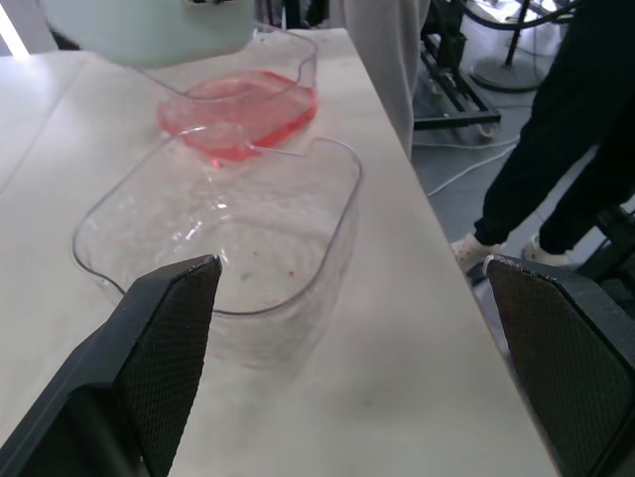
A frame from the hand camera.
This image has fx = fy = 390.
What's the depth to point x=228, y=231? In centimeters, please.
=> 32.2 centimeters
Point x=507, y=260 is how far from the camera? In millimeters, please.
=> 94 millimeters
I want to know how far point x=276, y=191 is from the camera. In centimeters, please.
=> 35.5 centimeters
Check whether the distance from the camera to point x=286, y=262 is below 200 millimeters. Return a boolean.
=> false
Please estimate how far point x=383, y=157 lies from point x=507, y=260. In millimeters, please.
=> 310 millimeters
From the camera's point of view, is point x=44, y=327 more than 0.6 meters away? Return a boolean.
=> false
